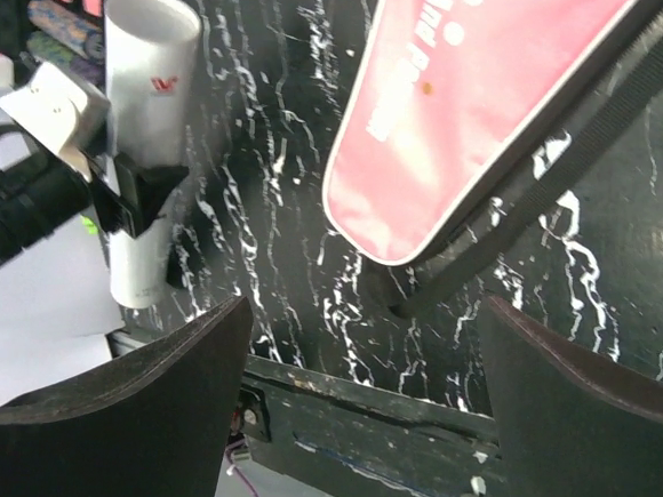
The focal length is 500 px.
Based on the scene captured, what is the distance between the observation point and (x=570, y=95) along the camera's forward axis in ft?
0.877

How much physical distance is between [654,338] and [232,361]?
26.0 centimetres

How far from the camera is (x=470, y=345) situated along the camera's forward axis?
0.370 meters

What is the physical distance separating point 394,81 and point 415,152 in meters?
0.049

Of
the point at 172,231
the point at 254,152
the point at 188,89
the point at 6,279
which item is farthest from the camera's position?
the point at 6,279

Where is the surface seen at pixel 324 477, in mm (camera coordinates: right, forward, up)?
(-8, 553, -255)

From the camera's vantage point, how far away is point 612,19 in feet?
0.779

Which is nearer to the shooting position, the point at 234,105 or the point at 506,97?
the point at 506,97

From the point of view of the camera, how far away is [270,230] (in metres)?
0.498

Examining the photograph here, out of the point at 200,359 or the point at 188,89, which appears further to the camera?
the point at 188,89

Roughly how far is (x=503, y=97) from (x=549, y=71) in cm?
2.9

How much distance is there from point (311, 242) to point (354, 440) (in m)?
0.209

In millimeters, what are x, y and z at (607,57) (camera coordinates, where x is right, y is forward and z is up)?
(149, 254, 103)

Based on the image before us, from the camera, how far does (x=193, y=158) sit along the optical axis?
21.84 inches

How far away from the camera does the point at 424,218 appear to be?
34.5 cm

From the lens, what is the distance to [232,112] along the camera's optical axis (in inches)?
19.13

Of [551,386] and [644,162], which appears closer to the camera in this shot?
[551,386]

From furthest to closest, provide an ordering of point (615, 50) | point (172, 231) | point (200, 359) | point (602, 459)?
point (172, 231) > point (615, 50) > point (200, 359) > point (602, 459)

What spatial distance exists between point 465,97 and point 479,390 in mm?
219

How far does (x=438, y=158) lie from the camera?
0.324m

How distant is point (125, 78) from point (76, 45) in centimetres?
24.4

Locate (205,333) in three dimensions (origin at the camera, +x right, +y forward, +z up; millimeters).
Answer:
(-28, 113, -19)

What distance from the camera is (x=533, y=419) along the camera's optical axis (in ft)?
0.325
